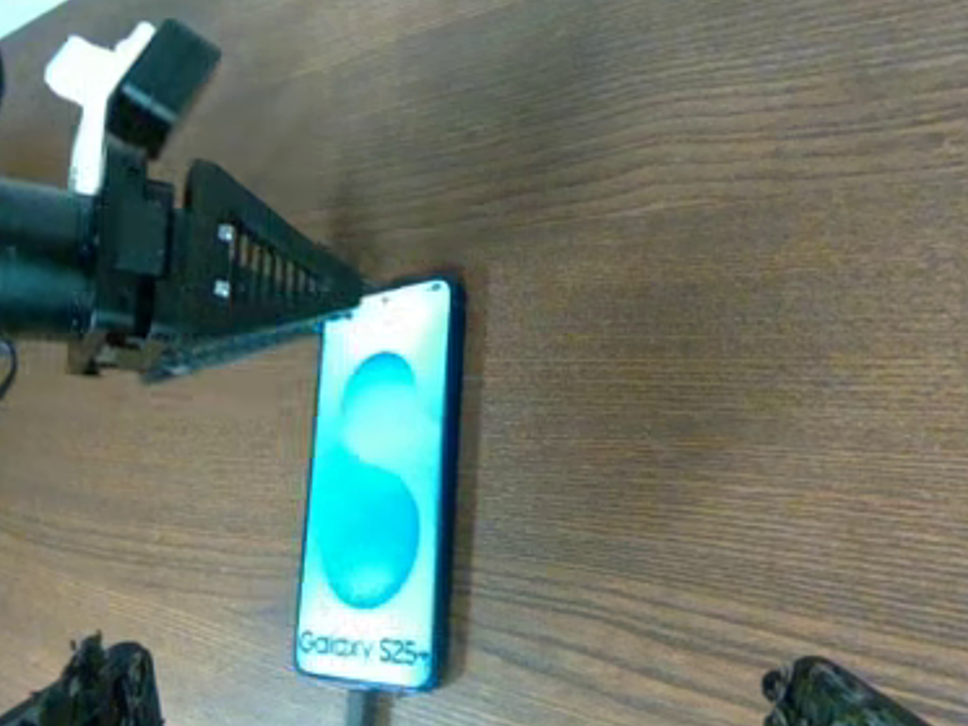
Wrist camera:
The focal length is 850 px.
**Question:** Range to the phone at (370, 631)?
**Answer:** 31.8 cm from the camera.

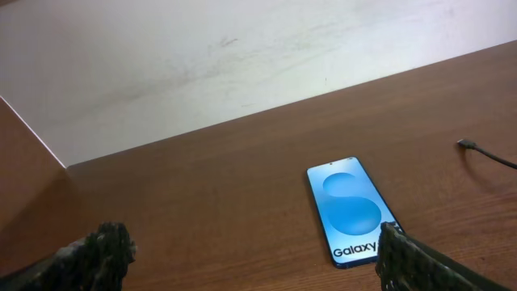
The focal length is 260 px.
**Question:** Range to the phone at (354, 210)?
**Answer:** 29.8 cm from the camera.

